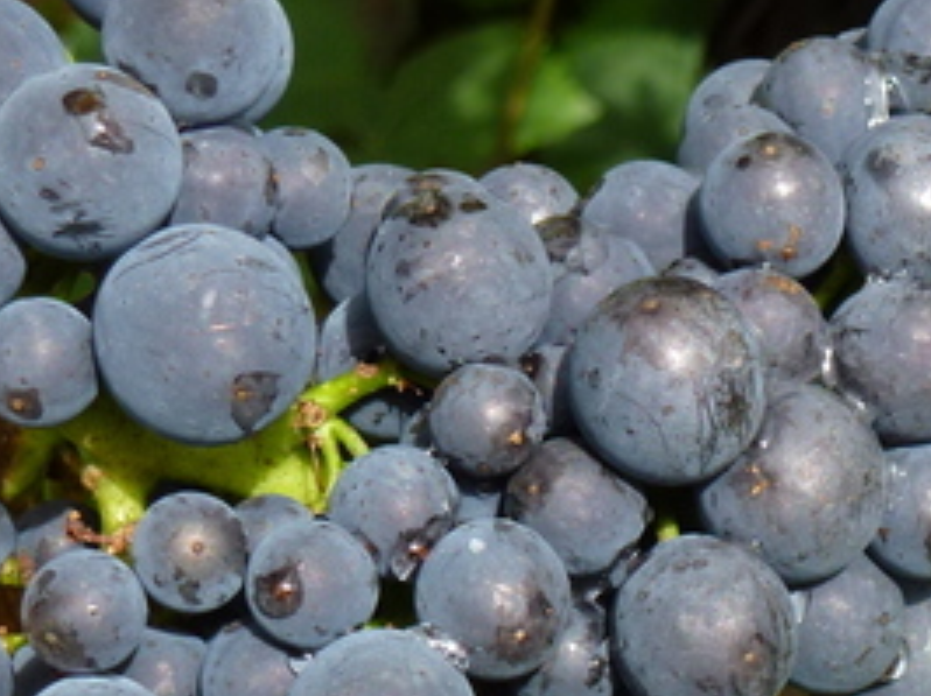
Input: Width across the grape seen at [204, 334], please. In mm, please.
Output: 13 mm.
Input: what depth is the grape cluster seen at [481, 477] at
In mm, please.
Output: 183 mm.
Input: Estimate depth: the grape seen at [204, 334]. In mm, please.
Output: 169 mm.
